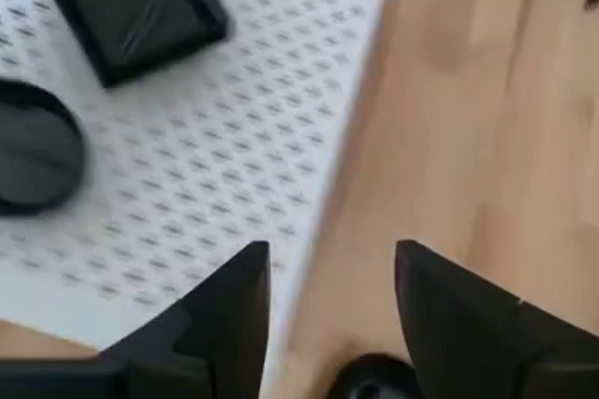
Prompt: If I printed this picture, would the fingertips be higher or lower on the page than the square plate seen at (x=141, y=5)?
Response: Lower

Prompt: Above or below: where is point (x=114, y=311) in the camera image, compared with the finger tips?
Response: Below

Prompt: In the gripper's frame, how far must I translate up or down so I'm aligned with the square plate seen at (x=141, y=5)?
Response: Up 5.7 cm

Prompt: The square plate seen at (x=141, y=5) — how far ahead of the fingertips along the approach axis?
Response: Around 12.5 cm

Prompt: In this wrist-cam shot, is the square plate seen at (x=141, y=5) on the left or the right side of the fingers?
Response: Left

